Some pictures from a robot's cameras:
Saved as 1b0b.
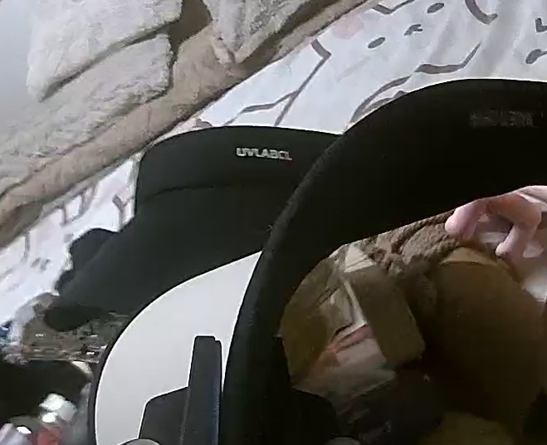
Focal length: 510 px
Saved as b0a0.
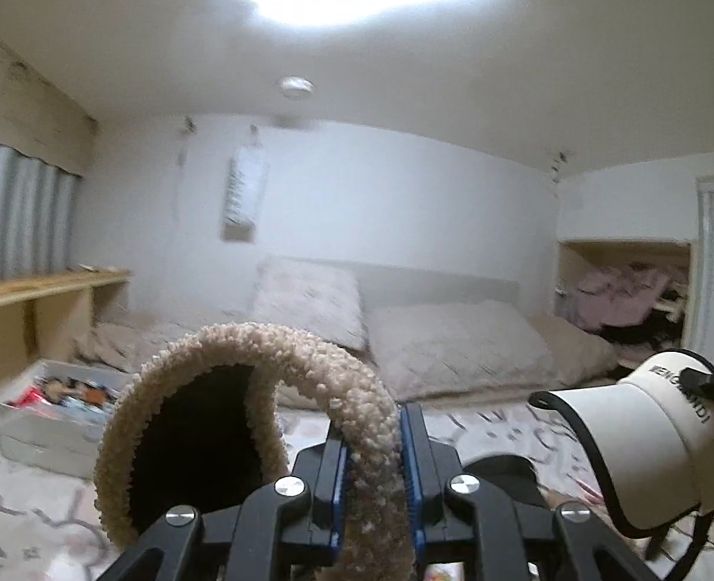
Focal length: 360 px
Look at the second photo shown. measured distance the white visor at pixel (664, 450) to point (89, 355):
1.186 m.
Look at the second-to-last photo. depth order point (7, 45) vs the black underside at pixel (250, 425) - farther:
Point (7, 45).
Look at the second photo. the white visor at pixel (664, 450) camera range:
0.154 m.
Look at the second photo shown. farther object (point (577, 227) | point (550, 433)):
Point (577, 227).
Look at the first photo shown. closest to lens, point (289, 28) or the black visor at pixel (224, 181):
The black visor at pixel (224, 181).
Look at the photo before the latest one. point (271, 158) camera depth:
0.339 m.
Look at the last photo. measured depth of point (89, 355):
0.820 m.
